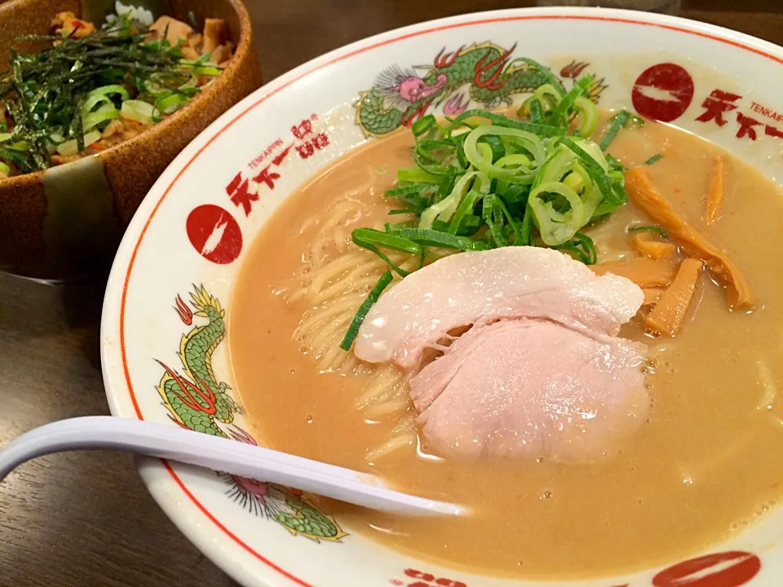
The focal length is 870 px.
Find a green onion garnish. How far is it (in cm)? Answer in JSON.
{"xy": [502, 182], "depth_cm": 22.3}
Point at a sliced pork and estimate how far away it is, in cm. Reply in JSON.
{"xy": [514, 355], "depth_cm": 20.2}
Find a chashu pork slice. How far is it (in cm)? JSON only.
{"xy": [491, 300], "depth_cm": 21.2}
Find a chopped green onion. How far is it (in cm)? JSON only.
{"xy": [440, 239], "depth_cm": 22.0}
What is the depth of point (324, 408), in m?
0.203
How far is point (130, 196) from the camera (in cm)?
21.4
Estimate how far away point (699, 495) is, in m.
0.183
